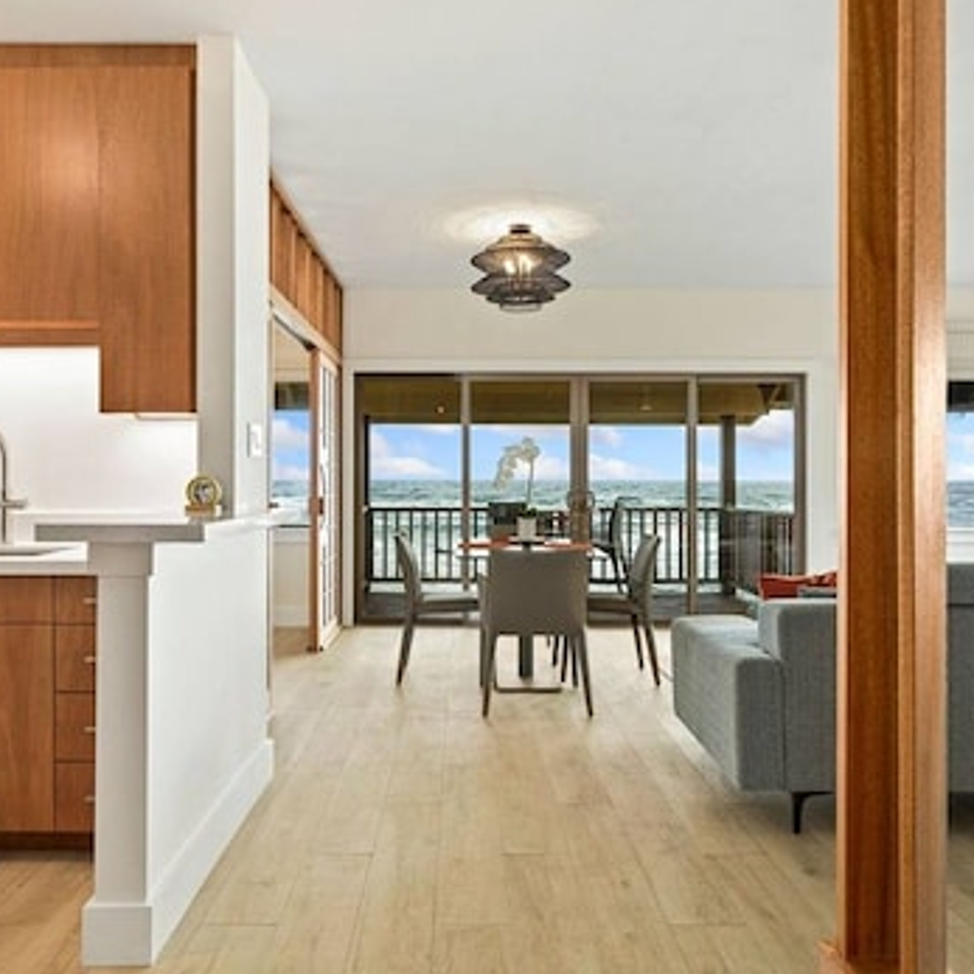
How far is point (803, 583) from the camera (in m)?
4.238
